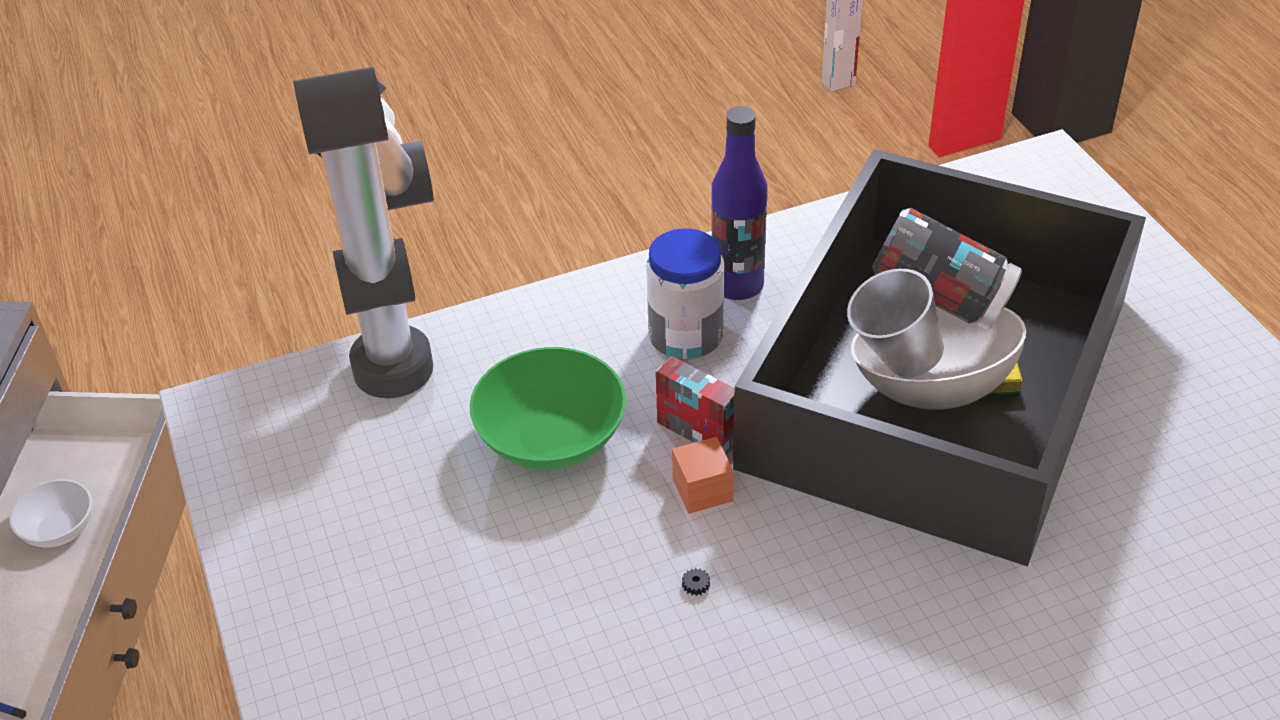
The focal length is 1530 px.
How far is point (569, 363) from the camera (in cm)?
159.2
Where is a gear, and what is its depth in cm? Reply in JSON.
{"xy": [696, 581], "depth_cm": 143.7}
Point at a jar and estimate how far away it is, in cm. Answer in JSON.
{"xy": [685, 293], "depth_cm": 157.1}
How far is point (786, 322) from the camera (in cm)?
151.1
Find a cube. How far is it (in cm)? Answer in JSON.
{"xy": [702, 475], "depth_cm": 146.8}
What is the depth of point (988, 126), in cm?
317.4
